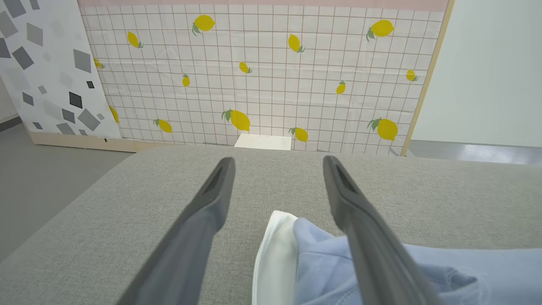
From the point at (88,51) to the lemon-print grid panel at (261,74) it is 27.2 inches.
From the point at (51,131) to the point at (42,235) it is 48.4 inches.
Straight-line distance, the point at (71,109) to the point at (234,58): 33.1 inches.
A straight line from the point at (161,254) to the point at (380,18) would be 33.9 inches long.
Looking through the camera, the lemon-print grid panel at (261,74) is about 32.1 inches away.
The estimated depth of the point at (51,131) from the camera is 43.2 inches.
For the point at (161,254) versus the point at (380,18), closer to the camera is the point at (161,254).
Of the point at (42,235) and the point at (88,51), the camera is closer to the point at (42,235).
